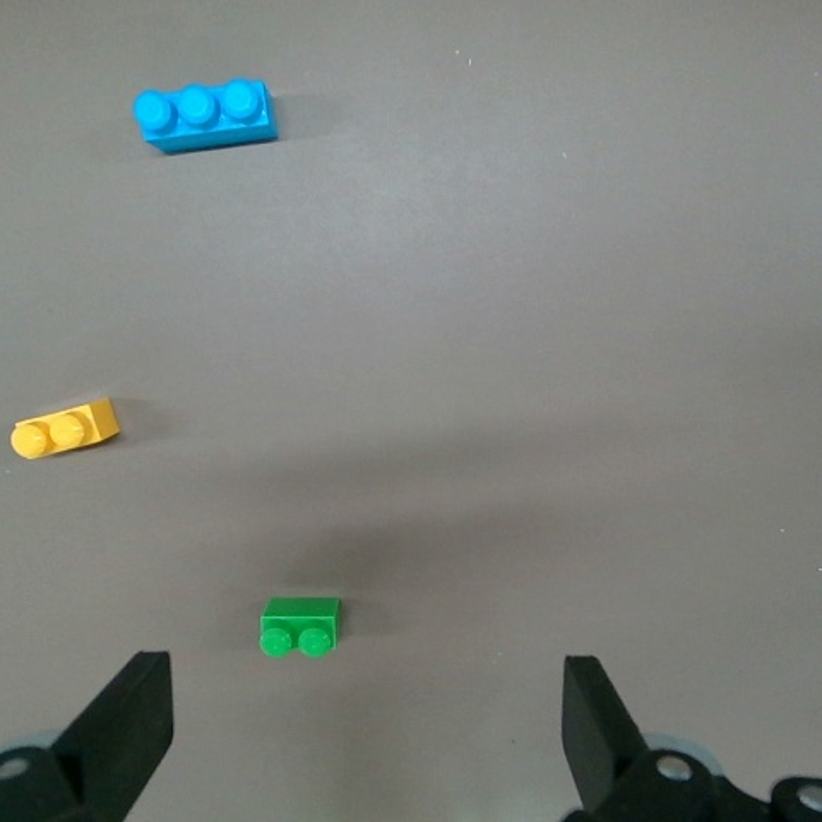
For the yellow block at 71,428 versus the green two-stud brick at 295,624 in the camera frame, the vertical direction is up.
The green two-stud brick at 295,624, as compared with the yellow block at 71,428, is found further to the right in the image.
